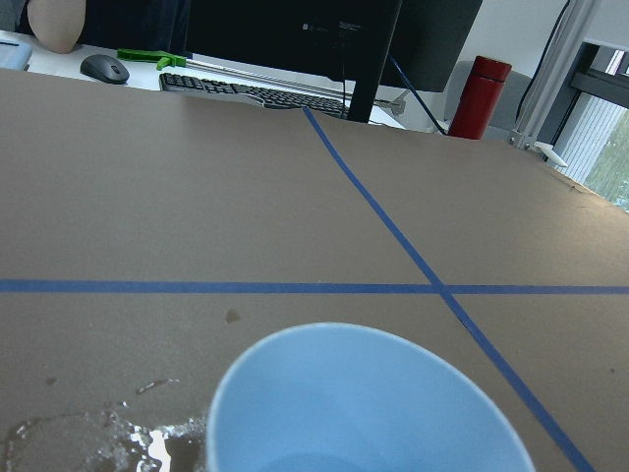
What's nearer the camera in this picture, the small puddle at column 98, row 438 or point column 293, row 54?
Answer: The small puddle at column 98, row 438.
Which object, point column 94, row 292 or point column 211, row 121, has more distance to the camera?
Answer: Point column 211, row 121.
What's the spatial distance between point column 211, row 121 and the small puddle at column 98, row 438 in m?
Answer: 0.410 m.
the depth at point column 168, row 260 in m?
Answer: 0.283 m.
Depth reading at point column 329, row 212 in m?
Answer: 0.393 m.
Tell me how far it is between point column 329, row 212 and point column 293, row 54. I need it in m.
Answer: 0.438 m.
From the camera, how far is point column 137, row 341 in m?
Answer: 0.221 m.
